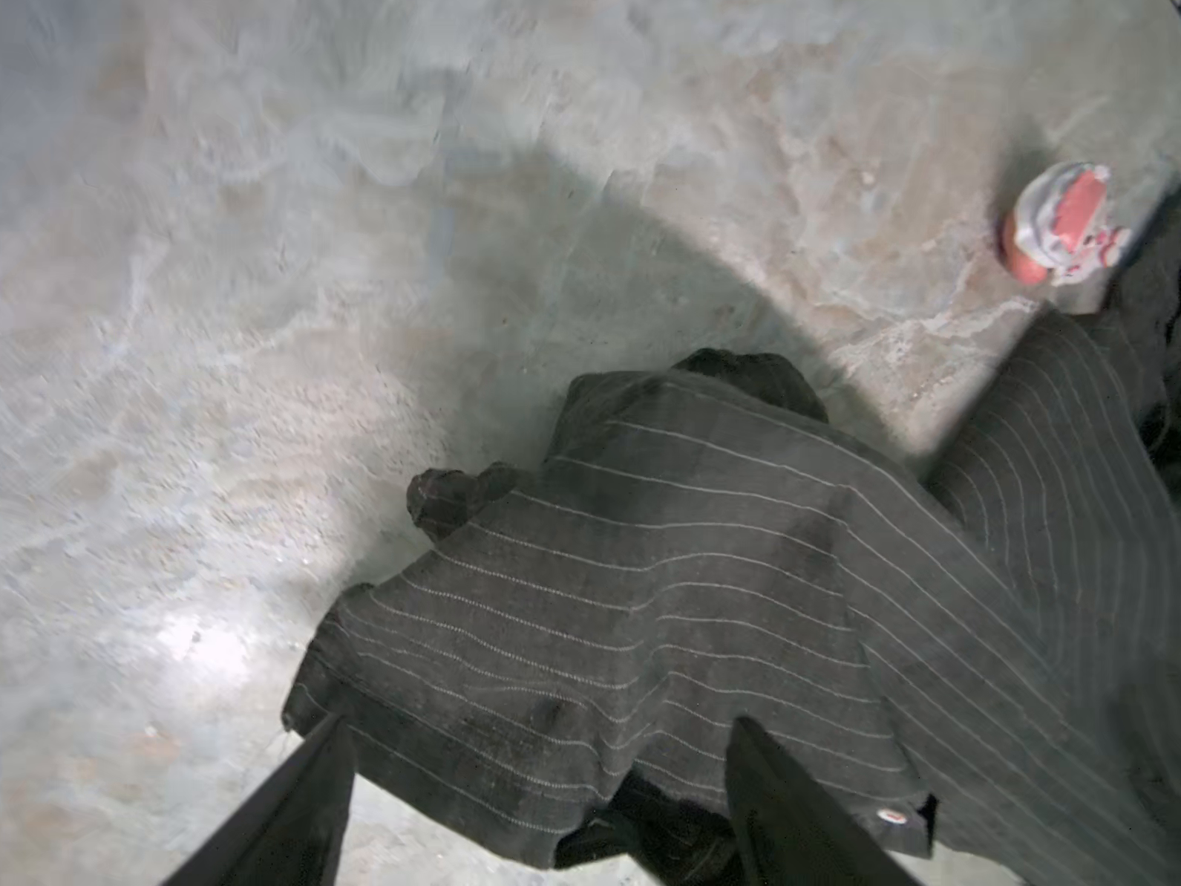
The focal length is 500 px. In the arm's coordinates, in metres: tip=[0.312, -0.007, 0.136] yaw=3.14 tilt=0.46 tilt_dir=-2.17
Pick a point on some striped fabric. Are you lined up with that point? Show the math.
Striped fabric: pixel (719, 565)
Going straight down, the gripper lands at: (484, 621)
Error right in the picture ≈ 0.080 m
Error up in the picture ≈ 0.008 m
Picture right, in the arm's axes = (cos(yaw), sin(yaw)) = (cos(3.14), sin(3.14)) = (-1.000, 0.002)
Picture up, in the arm's axes = (-sin(yaw), cos(yaw)) = (-0.002, -1.000)
Move = error right * picture right + error up * picture up = 0.080 * (-1.000, 0.002) + 0.008 * (-0.002, -1.000) = (-0.080, -0.008) m
New position = tip + move = (0.312, -0.007) + (-0.080, -0.008) = (0.232, -0.015) m
Distance to move = sqrt((-0.080)^2 + (-0.008)^2) = 0.080 m
Lined up (within 0.02 m)? 0.080 >= 0.02, so no
